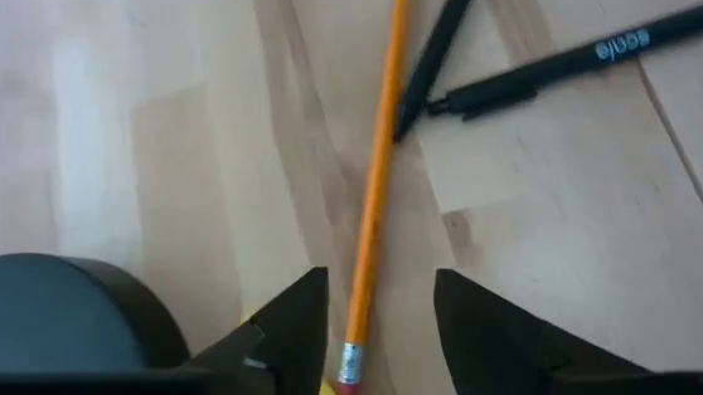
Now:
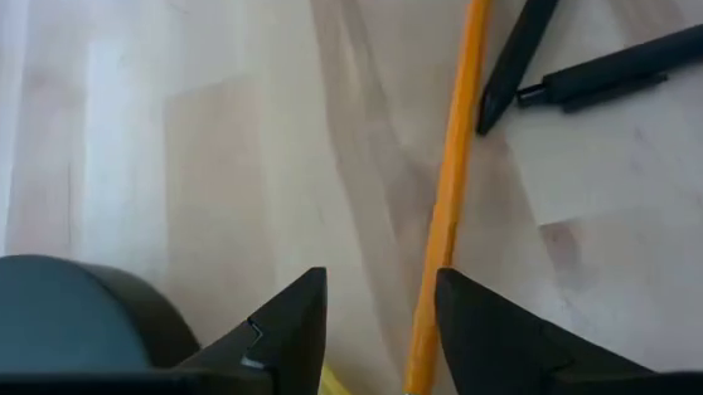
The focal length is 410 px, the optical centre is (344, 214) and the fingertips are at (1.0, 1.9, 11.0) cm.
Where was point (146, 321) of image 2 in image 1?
[132, 309]
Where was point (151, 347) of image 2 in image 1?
[138, 330]
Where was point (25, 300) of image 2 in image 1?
[24, 293]
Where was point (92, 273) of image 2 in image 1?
[80, 268]
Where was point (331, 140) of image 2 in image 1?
[277, 144]
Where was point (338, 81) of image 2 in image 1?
[281, 90]
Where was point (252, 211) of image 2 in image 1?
[212, 209]
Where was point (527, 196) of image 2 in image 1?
[433, 190]
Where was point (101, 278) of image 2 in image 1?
[88, 272]
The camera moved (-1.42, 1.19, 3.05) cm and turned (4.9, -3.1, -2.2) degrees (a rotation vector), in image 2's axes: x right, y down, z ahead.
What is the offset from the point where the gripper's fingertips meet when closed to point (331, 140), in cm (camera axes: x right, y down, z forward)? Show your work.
Same point in image 1: (277, 144)
Lens distortion: small
Corrected for the turn = (277, 144) rotated by (-4.9, 3.1, 2.2) degrees = (302, 178)
Parallax in y = 178 - 140 = 38 px
Pixels from centre = 178 - 214 = -36 px
Depth = (focal length · move down - pixels from centre · move ahead) / parallax = (410 · 1.19 - (-36) · 3.05) / 38 = (487.9 - (-109.8)) / 38 = 597.7 / 38 = 15.7 cm
Right of the camera = (x - centre x) · depth / focal length = (331 - 344) · 15.7 / 410 = -0.5 cm
Down from the camera = (y - centre y) · depth / focal length = (140 - 214) · 15.7 / 410 = -2.8 cm
From the fingertips = (right, down, depth) - fingertips = (-0.5, -2.8, 15.7) - (1.0, 1.9, 11.0) = (-1.5, -4.7, 4.7) cm
Between the fingers? no
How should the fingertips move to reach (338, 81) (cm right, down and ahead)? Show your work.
Same point in image 1: (281, 90)
Lens distortion: small
Corrected for the turn = (281, 90) rotated by (-4.9, 3.1, 2.2) degrees = (309, 126)
Parallax in y = 126 - 81 = 45 px
Pixels from centre = 126 - 214 = -88 px
Depth = (focal length · move down - pixels from centre · move ahead) / parallax = (410 · 1.19 - (-88) · 3.05) / 45 = (487.9 - (-268.4)) / 45 = 756.3 / 45 = 16.8 cm
Right of the camera = (x - centre x) · depth / focal length = (338 - 344) · 16.8 / 410 = -0.2 cm
Down from the camera = (y - centre y) · depth / focal length = (81 - 214) · 16.8 / 410 = -5.4 cm
From the fingertips = (right, down, depth) - fingertips = (-0.2, -5.4, 16.8) - (1.0, 1.9, 11.0) = (-1.2, -7.3, 5.8) cm
Between the fingers? no
